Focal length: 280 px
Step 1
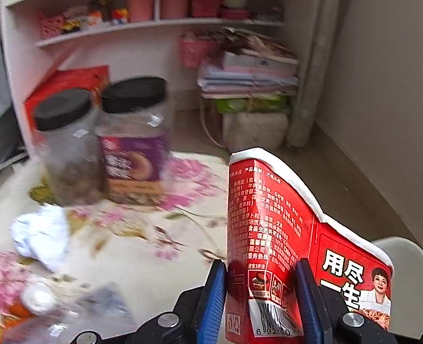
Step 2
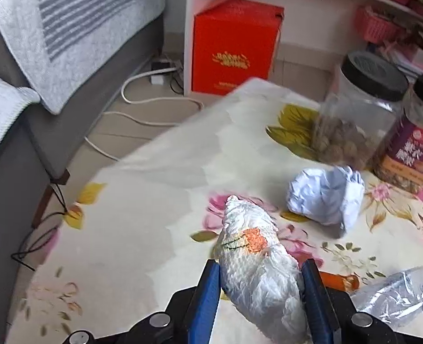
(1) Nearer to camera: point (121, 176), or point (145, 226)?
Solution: point (145, 226)
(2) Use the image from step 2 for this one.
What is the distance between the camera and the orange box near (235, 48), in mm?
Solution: 805
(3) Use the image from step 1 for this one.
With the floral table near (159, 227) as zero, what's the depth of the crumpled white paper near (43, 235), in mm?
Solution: -77
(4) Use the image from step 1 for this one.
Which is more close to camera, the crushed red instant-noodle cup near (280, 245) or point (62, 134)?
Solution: crushed red instant-noodle cup near (280, 245)
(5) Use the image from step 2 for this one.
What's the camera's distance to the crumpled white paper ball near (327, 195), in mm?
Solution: 303
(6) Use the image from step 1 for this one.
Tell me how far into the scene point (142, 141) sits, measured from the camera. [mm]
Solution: 340
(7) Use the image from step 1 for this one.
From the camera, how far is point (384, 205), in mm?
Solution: 663
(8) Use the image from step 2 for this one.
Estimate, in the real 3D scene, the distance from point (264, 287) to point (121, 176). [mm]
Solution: 309
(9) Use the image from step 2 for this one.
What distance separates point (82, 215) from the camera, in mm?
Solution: 321
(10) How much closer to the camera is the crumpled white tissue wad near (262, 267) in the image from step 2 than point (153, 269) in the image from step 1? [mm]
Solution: 207
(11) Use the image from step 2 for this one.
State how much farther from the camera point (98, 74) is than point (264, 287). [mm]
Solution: 623
